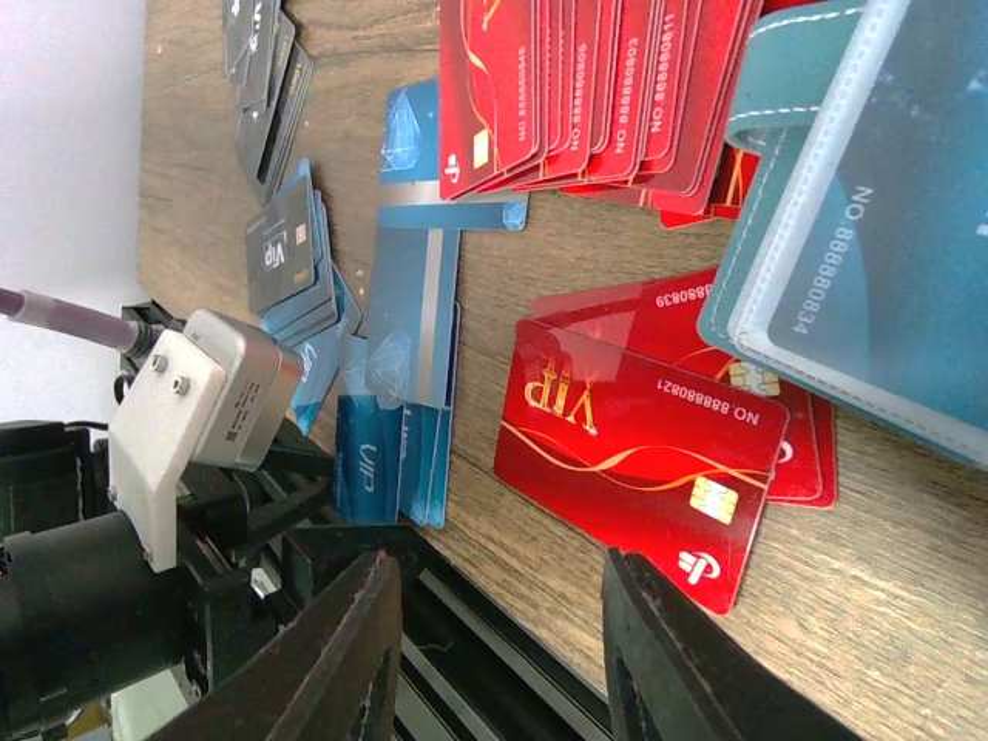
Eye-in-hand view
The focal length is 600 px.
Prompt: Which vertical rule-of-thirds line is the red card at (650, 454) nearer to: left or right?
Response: right

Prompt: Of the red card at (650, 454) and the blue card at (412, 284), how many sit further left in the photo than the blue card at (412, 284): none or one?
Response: none

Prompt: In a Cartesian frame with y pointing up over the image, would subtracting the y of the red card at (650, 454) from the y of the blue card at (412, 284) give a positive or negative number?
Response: positive

